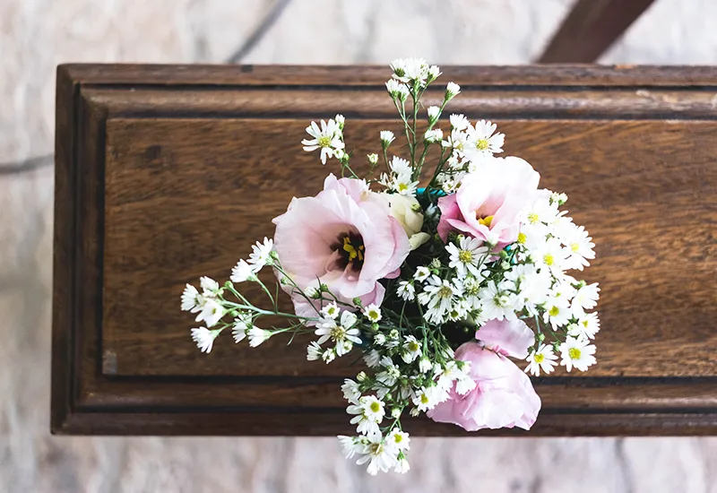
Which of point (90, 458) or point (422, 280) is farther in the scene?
point (90, 458)

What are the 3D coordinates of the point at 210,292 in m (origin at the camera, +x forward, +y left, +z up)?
(0.38, 0.10, -0.03)

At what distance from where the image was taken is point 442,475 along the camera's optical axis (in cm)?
103

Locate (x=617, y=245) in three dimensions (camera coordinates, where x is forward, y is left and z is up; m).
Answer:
(0.62, -0.27, 0.00)

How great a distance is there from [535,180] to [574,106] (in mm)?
296

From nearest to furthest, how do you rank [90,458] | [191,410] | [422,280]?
[422,280] < [191,410] < [90,458]

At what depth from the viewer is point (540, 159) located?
2.06ft

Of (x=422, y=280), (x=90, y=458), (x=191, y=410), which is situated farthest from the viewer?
(x=90, y=458)

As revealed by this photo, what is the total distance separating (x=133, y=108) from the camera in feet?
2.07

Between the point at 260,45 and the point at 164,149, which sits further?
the point at 260,45

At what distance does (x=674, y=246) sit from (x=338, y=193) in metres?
0.43

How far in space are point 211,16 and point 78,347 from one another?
2.29 feet

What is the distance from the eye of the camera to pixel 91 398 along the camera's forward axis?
64cm

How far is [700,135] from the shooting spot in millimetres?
632

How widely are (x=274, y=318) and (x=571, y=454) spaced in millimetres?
683

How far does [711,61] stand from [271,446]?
1060mm

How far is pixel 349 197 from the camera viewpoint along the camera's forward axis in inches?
14.2

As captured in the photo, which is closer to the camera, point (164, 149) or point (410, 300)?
point (410, 300)

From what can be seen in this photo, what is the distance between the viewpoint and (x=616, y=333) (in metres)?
0.62

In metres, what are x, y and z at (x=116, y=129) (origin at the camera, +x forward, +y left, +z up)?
(0.63, 0.26, 0.12)

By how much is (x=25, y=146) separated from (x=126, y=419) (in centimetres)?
66

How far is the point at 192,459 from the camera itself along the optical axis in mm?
1037

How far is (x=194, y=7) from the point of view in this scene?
1.10 m
